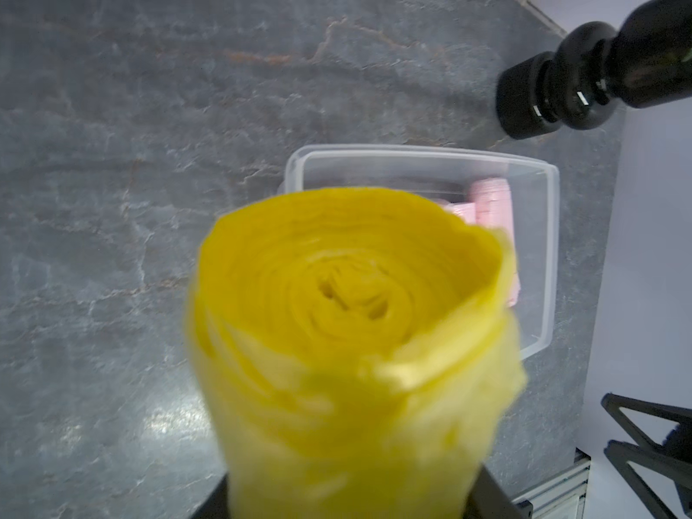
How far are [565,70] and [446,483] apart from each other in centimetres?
40.5

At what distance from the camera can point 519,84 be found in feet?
1.174

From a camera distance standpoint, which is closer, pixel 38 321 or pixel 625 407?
pixel 38 321

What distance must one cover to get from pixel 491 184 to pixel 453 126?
0.086 meters

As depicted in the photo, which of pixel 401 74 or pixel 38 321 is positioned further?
pixel 401 74

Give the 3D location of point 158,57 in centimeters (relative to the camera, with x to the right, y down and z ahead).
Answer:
(-14.2, -14.3, 22.1)

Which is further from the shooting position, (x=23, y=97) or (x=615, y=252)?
(x=615, y=252)

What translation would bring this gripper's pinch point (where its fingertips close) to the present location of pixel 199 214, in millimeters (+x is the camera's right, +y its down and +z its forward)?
(-123, -84, 148)

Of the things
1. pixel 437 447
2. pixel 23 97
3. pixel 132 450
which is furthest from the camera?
pixel 132 450

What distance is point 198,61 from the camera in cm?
23.2

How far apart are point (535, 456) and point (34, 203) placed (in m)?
0.725

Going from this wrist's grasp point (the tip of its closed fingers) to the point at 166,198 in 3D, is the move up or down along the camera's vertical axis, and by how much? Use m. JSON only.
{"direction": "up", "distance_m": 0.094}

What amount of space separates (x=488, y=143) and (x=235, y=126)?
31.9 cm

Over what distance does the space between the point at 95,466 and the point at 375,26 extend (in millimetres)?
443

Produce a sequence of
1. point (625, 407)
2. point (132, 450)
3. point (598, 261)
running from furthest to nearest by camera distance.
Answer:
point (598, 261)
point (625, 407)
point (132, 450)

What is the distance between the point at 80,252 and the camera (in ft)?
0.699

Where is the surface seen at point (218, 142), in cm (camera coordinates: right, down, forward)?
(-10.6, -9.2, 24.4)

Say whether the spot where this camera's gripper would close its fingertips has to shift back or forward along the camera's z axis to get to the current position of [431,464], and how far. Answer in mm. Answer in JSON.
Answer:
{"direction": "back", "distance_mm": 19}

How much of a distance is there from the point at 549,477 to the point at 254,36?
31.12 inches

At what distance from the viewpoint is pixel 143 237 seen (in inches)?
9.00

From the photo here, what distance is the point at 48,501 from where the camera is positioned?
0.220m

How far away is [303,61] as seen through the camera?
268 millimetres

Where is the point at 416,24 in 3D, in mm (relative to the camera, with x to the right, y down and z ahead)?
(78, -244, 318)

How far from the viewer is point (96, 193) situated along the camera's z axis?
213 mm

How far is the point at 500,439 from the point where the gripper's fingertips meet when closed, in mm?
488

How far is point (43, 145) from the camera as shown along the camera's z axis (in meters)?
0.198

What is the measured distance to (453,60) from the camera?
0.346m
